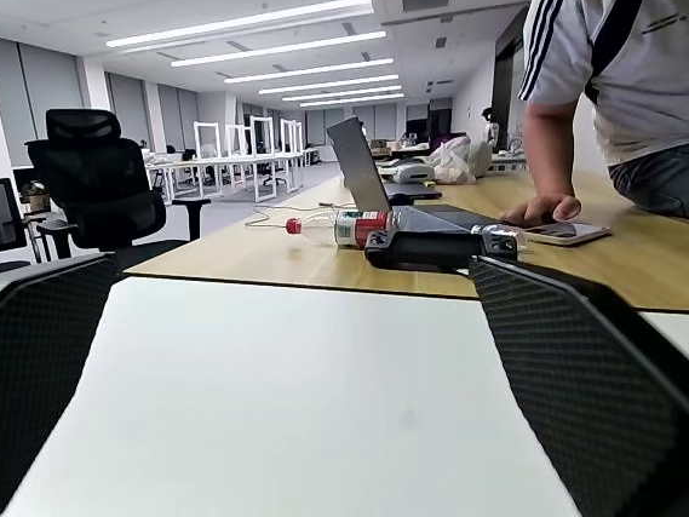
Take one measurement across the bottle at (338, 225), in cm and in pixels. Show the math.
True size ≈ 6.2 cm
Edge pixels: (338, 245), (339, 211)
Size in pixels = √((339 − 338)² + (245 − 211)²) = 34 px
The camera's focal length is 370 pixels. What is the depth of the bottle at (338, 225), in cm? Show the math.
Distance from the camera = focal length × true size ÷ size in pixels = 370 × 6.2 ÷ 34 = 67.5 cm
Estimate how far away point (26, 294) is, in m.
0.064
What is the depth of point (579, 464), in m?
0.061
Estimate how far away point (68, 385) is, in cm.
7.6
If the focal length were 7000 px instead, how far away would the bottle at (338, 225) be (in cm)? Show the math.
Distance from the camera = focal length × true size ÷ size in pixels = 7000 × 6.2 ÷ 34 = 1276.5 cm
